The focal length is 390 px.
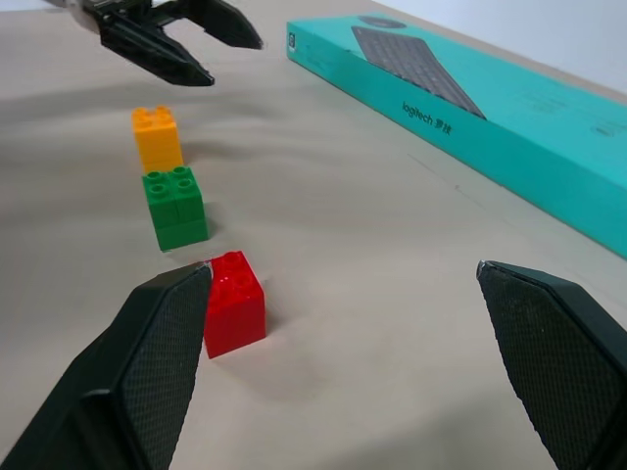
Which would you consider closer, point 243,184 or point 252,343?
point 252,343

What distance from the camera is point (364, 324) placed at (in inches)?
8.13

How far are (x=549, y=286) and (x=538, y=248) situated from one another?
8.70 inches

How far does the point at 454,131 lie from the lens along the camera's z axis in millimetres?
337

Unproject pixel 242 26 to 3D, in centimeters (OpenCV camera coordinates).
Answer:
(-5.3, -16.5, 30.6)

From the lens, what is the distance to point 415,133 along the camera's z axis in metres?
0.37

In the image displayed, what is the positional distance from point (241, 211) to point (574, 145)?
0.817ft

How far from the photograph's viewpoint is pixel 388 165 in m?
0.33

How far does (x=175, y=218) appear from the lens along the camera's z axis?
0.22m

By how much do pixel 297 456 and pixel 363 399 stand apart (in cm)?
3.9

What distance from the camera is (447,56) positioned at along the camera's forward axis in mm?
425

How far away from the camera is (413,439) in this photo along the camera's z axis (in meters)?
0.16

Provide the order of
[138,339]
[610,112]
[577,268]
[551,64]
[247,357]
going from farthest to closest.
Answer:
1. [551,64]
2. [610,112]
3. [577,268]
4. [247,357]
5. [138,339]

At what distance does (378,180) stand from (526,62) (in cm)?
41.7

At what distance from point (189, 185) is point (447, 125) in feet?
0.77

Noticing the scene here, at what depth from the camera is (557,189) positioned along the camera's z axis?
0.28 meters

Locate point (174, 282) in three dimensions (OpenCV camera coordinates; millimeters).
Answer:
(-27, 10, 77)

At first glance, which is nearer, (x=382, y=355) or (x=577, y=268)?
(x=382, y=355)

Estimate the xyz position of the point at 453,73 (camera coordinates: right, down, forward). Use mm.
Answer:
(143, -160, 385)

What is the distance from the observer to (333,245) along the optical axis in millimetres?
251

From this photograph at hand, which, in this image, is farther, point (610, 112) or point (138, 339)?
point (610, 112)

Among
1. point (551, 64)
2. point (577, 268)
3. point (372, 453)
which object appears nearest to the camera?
point (372, 453)

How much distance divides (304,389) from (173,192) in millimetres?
127
